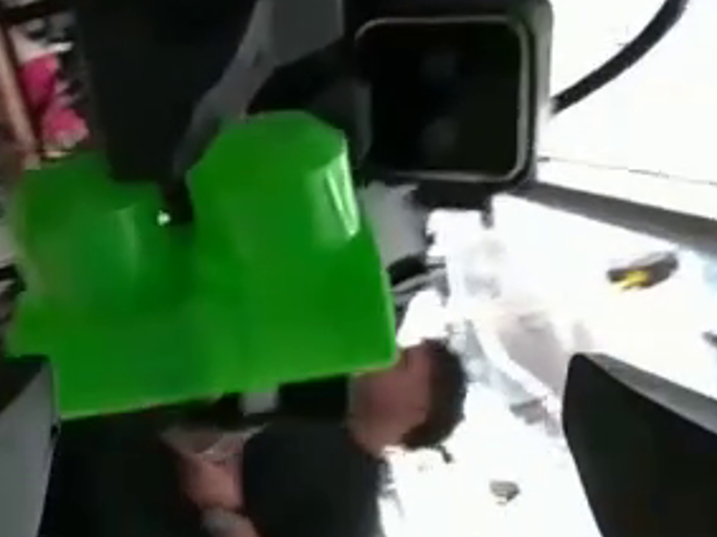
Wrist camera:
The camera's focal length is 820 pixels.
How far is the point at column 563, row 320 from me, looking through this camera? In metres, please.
3.365 metres.
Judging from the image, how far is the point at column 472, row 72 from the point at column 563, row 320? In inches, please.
127.8 inches.
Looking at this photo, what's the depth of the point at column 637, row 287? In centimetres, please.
306.7 centimetres.
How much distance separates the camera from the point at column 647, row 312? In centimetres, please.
303.5 centimetres.
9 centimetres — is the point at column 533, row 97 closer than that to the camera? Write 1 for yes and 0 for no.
0
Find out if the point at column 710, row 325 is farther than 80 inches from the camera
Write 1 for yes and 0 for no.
1
